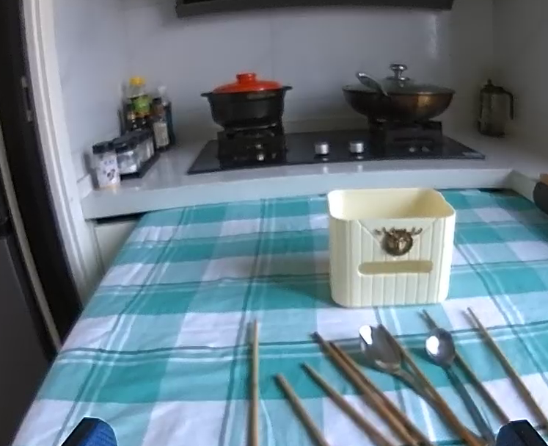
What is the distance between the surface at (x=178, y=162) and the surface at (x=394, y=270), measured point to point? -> about 82.3 centimeters
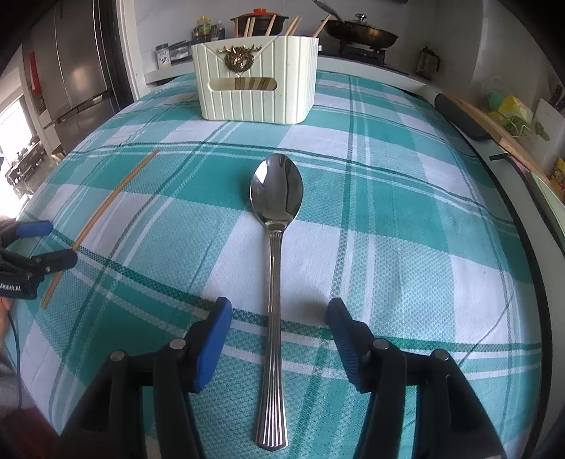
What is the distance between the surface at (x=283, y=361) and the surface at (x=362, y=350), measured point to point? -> about 5.3 centimeters
